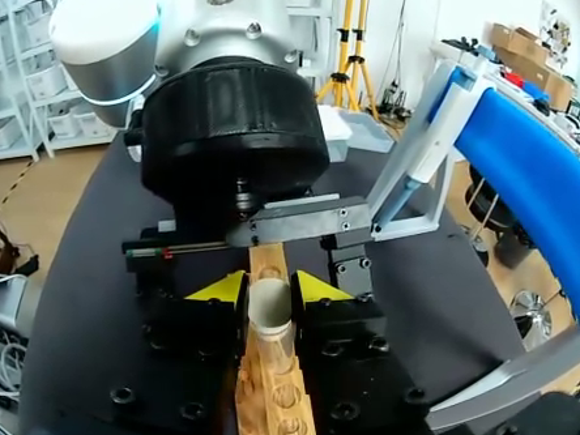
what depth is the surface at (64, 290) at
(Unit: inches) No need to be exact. 12 in
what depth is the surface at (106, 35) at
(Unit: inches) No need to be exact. 5 in
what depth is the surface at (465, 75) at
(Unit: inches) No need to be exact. 7 in
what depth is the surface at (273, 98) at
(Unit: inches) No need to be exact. 3 in
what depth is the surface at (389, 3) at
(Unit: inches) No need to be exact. 68 in
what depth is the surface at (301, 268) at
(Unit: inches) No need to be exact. 15 in
